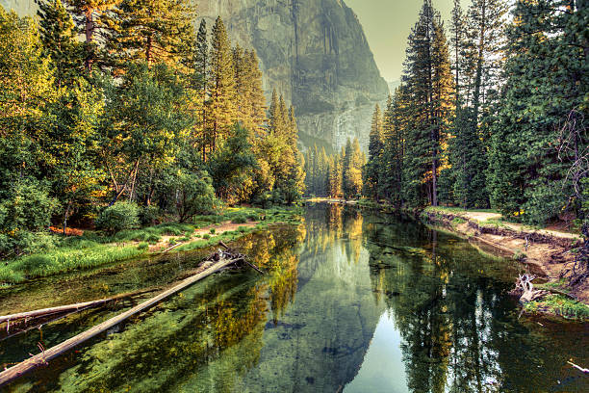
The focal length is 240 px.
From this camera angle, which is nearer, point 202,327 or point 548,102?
point 202,327

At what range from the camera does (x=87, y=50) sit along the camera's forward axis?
55.9ft

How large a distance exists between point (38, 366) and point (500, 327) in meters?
10.3

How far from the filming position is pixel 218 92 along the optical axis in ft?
99.9

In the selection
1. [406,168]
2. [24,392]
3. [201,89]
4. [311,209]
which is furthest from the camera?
[311,209]

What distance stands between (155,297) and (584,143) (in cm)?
1845

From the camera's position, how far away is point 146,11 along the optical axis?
64.3ft

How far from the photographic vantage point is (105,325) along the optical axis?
5.23 m

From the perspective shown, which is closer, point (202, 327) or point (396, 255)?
point (202, 327)

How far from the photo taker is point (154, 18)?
19.9 m

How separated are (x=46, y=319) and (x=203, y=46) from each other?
112 ft

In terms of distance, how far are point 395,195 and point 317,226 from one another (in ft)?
83.5

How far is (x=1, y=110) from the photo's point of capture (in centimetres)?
1009

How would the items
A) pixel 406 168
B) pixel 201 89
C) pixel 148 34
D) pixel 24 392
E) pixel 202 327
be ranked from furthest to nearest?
pixel 406 168 → pixel 201 89 → pixel 148 34 → pixel 202 327 → pixel 24 392

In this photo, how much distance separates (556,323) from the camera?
6.11 metres

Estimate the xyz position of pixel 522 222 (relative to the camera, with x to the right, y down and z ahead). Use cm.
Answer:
(1506, 175, 1566)

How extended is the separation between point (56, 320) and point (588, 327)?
44.1ft

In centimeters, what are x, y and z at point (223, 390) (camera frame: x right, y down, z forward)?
(-125, 344, 420)

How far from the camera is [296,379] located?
4711 millimetres

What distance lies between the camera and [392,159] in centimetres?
4488

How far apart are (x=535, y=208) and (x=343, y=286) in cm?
802

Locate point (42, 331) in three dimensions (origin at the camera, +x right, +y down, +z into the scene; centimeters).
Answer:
(-600, 323, 564)
